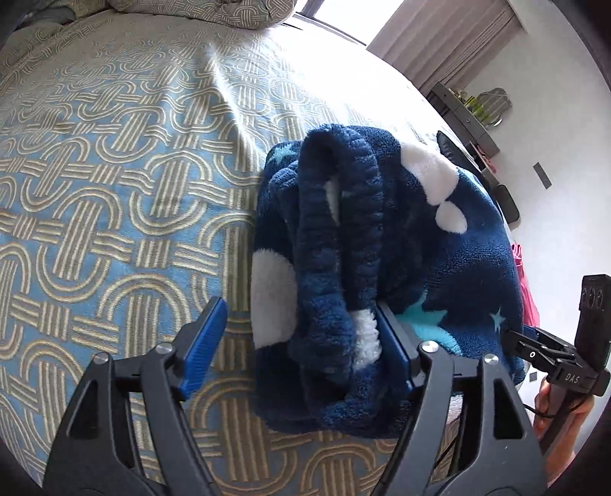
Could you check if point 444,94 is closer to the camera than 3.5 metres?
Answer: Yes.
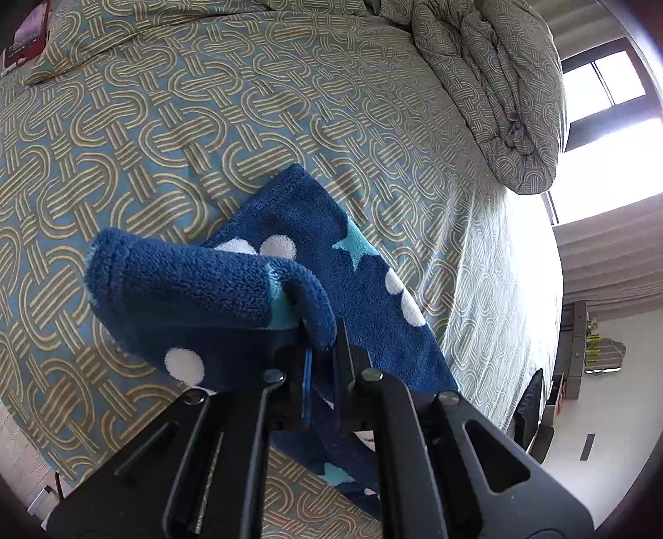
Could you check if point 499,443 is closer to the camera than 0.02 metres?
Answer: No.
